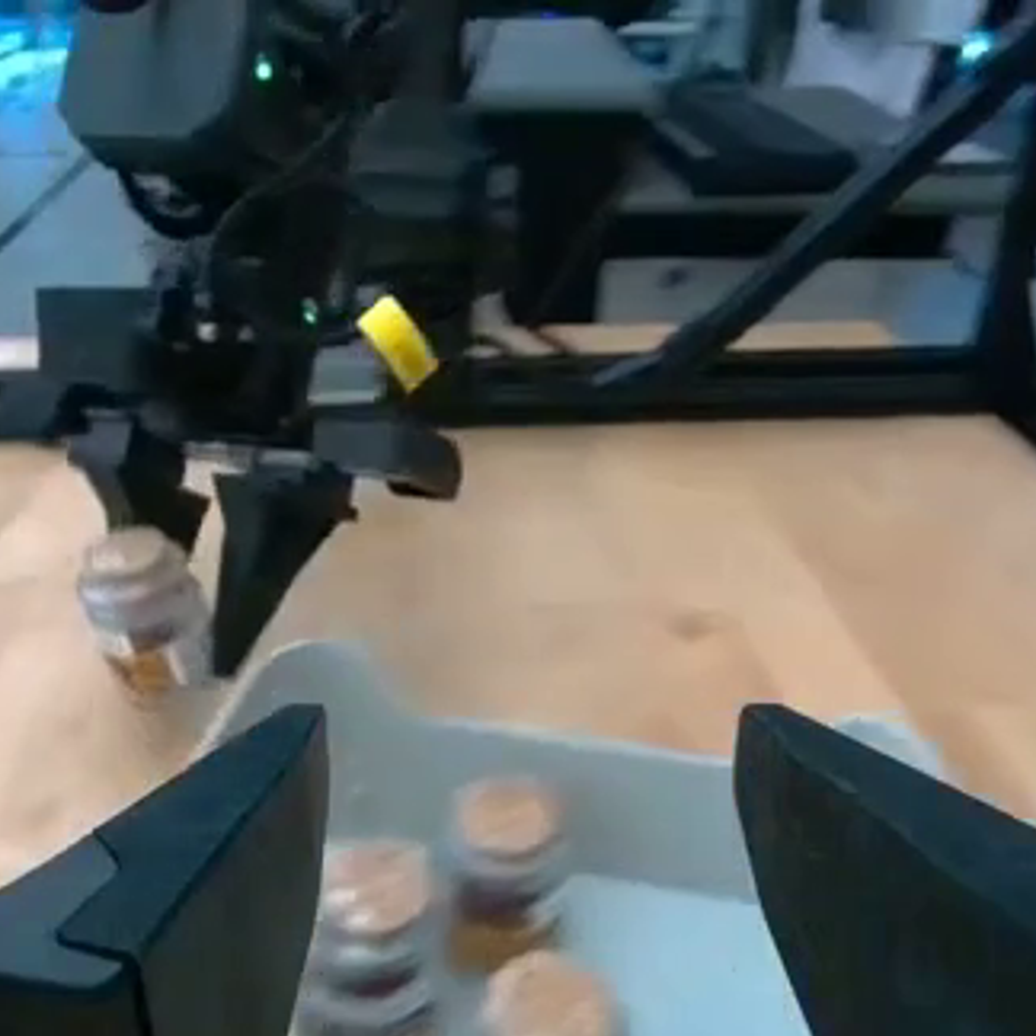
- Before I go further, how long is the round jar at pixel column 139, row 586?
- The span of the round jar at pixel column 139, row 586 along its longest direction is 0.065 metres.
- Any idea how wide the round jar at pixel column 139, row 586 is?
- From the image, the width of the round jar at pixel column 139, row 586 is estimated at 0.040 metres.
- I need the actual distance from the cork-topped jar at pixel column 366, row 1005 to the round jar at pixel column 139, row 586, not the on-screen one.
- distance from the cork-topped jar at pixel column 366, row 1005 to the round jar at pixel column 139, row 586 is roughly 0.178 metres
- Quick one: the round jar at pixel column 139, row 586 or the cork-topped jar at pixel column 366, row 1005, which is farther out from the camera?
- From the camera's viewpoint, the farther of the cork-topped jar at pixel column 366, row 1005 and the round jar at pixel column 139, row 586 is the round jar.
